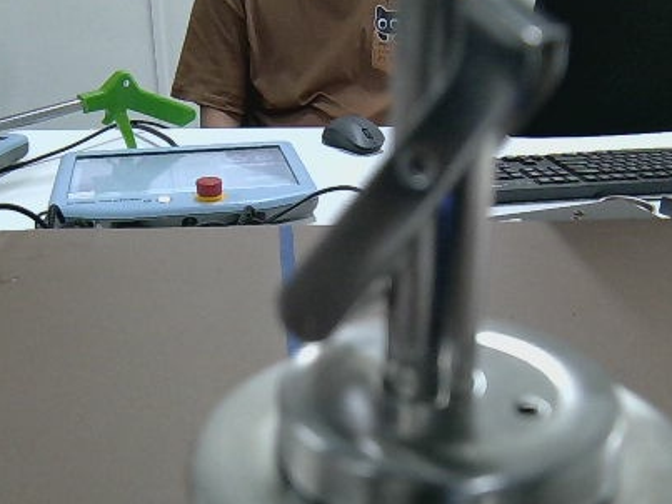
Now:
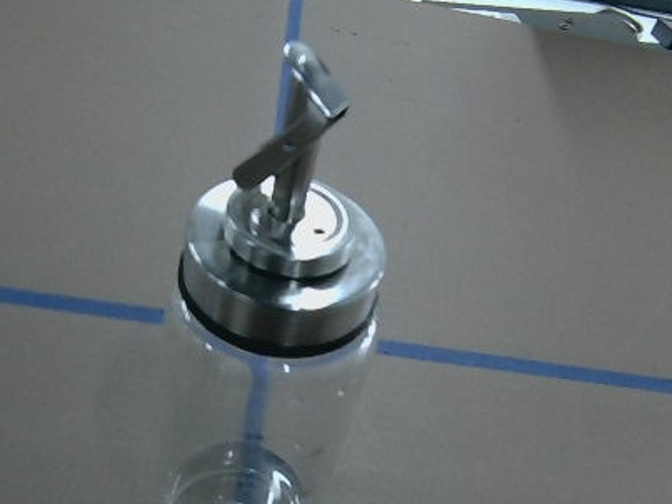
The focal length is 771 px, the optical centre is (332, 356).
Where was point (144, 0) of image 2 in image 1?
[118, 280]
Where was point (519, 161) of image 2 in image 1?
[596, 358]
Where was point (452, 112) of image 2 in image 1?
[495, 321]
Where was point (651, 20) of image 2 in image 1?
[653, 201]
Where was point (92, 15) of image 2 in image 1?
[59, 306]
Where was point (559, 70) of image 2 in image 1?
[596, 255]
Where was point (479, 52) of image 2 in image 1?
[501, 256]
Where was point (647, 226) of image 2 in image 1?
out of view
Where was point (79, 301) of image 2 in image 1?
out of view
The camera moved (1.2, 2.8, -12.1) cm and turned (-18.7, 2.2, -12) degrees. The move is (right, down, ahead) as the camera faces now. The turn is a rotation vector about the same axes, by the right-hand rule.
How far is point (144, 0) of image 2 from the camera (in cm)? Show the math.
Same point in image 1: (118, 280)
Lens distortion: small
With the camera's turn undone = (118, 280) rotated by (18.7, -2.2, 12) degrees = (113, -47)
Disparity in y = -47 − 0 = -47 px
Pixels from centre = -47 − 356 = -403 px
Depth = (focal length × move down − pixels from centre × move ahead) ÷ disparity = (771 × 2.8 − (-403) × (-12.1)) ÷ (-47) = (2158.8 − 4876.3) ÷ (-47) = -2717.5 ÷ (-47) = 57.8 cm
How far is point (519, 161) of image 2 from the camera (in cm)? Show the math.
Same point in image 1: (596, 358)
Lens distortion: small
With the camera's turn undone = (596, 358) rotated by (18.7, -2.2, 12) degrees = (594, 156)
Disparity in x = 594 − 519 = 75 px
Pixels from centre = 594 − 332 = 262 px
Depth = (focal length × move right − pixels from centre × move ahead) ÷ disparity = (771 × 1.2 − 262 × (-12.1)) ÷ 75 = (925.2 − (-3170.2)) ÷ 75 = 4095.4 ÷ 75 = 54.6 cm
